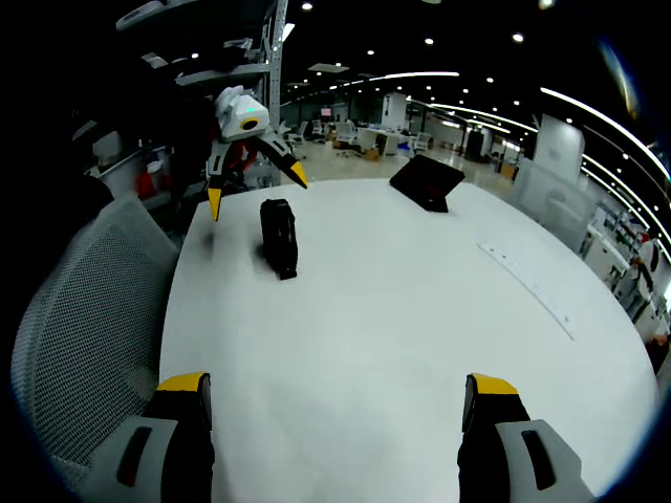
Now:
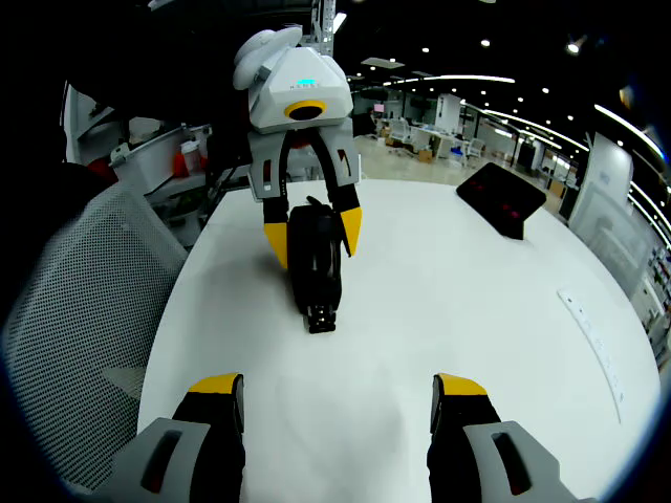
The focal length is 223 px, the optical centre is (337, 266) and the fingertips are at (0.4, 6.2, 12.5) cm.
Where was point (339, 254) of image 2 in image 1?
[293, 226]
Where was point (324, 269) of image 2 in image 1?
[285, 235]
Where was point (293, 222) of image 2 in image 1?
[264, 211]
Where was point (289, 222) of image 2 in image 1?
[261, 210]
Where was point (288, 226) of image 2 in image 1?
[261, 214]
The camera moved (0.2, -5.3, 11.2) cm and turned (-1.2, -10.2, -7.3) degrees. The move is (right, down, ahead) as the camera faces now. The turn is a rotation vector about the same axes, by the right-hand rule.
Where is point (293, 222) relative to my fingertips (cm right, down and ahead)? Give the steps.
Match in image 1: (264, 211)
Lens distortion: too large to triangulate
Depth ≈ 19.4 cm
Right of the camera ≈ -4.0 cm
Down from the camera ≈ -3.9 cm
From the fingertips = (right, down, depth) - fingertips = (-4.0, -3.9, 19.4) - (0.4, 6.2, 12.5) = (-4.4, -10.1, 6.9) cm
Between the fingers? no
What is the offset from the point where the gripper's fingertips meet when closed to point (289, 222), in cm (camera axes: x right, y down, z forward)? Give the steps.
Match in image 1: (261, 210)
Lens distortion: too large to triangulate
Depth ≈ 19.6 cm
Right of the camera ≈ -4.3 cm
Down from the camera ≈ -4.0 cm
From the fingertips = (right, down, depth) - fingertips = (-4.3, -4.0, 19.6) - (0.4, 6.2, 12.5) = (-4.7, -10.2, 7.1) cm
Between the fingers? no
